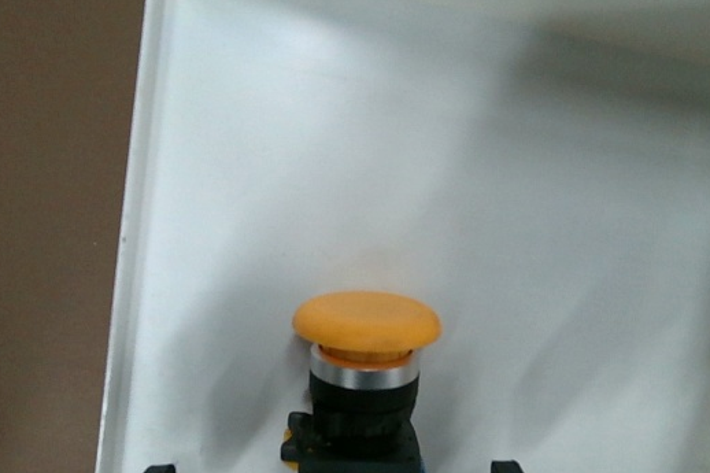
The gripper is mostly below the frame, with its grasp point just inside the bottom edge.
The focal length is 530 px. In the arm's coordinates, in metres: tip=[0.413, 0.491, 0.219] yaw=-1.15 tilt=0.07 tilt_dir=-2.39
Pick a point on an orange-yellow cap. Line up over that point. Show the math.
Orange-yellow cap: at (358, 325)
Going straight down, the gripper lands at: (334, 472)
Error right in the picture ≈ 0.009 m
Error up in the picture ≈ 0.051 m
Picture right, in the arm's axes = (cos(yaw), sin(yaw)) = (cos(-1.15), sin(-1.15)) = (0.408, -0.913)
Picture up, in the arm's axes = (-sin(yaw), cos(yaw)) = (0.913, 0.408)
Move = error right × picture right + error up × picture up = 0.009 × (0.408, -0.913) + 0.051 × (0.913, 0.408) = (0.050, 0.013) m
New position = tip + move = (0.413, 0.491) + (0.050, 0.013) = (0.463, 0.504) m
Distance to move = √(0.050² + 0.013²) = 0.052 m
Lined up before the move (within 0.02 m)? 0.052 ≥ 0.02, so no
